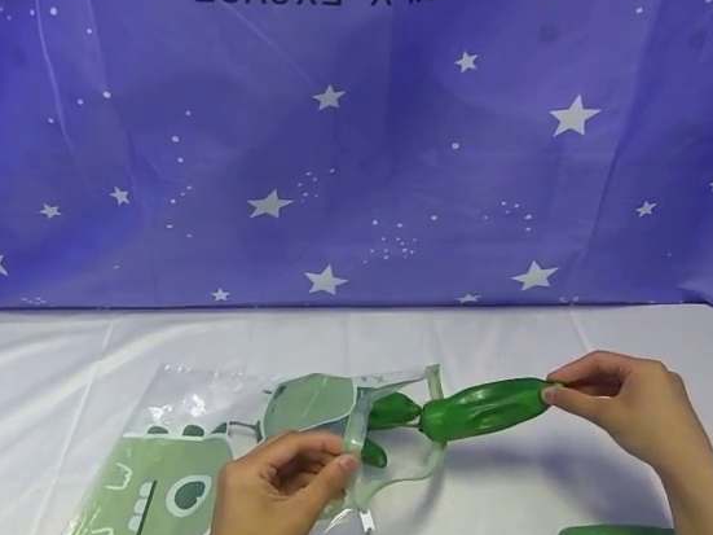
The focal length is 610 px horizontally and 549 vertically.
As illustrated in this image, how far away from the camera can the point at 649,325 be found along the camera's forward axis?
750 mm

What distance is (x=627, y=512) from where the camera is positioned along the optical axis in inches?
21.16

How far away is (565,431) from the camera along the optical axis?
2.006 ft

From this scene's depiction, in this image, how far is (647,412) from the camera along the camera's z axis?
0.430 metres

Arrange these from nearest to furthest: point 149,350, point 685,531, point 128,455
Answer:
point 685,531 → point 128,455 → point 149,350

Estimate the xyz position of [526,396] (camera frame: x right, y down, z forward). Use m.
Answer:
(0.142, 0.120, 0.510)

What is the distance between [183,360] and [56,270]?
185 mm

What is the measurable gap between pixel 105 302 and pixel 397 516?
0.429m

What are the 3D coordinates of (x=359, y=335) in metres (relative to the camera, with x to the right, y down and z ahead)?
(0.004, 0.091, 0.731)

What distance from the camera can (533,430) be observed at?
612mm

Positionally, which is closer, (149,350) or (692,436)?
(692,436)

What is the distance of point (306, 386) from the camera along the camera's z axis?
0.578 meters

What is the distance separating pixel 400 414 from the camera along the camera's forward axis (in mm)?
563

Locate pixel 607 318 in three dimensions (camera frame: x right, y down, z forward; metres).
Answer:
(0.314, 0.071, 0.763)

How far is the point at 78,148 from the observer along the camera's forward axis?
0.560 metres

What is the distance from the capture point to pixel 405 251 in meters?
0.676

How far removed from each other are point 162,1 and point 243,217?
240 mm

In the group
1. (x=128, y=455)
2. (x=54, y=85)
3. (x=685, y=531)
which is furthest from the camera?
(x=128, y=455)

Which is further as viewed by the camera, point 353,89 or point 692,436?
point 353,89

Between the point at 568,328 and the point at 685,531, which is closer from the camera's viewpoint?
the point at 685,531

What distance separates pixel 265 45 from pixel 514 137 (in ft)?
0.862

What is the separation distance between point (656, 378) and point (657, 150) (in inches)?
11.39

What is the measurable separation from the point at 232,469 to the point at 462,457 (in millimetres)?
279
